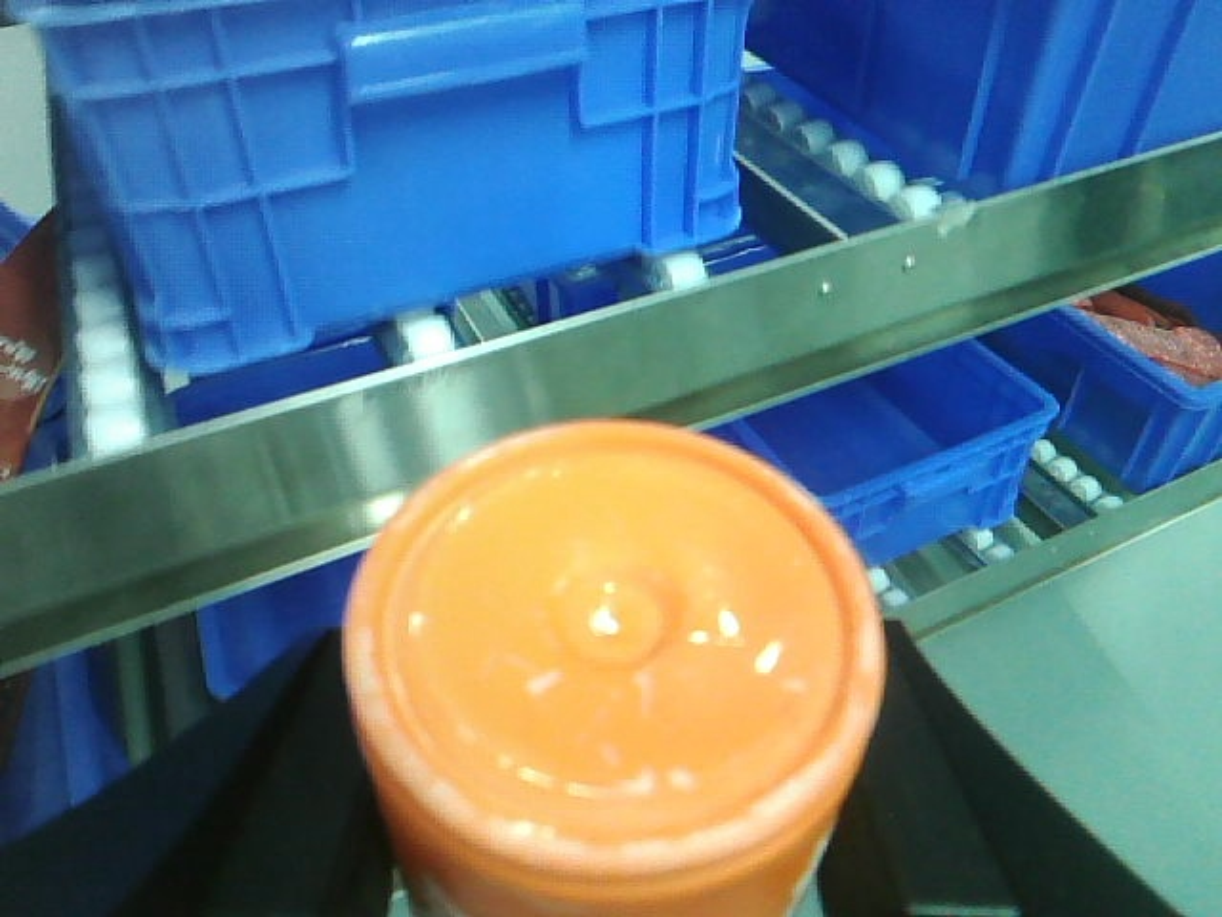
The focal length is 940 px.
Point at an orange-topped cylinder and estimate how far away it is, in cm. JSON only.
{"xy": [613, 635], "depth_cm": 9.1}
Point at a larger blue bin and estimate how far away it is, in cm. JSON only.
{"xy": [995, 94], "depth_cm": 56.9}
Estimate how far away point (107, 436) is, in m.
0.432
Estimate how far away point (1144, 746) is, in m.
1.191
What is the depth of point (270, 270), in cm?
45.7
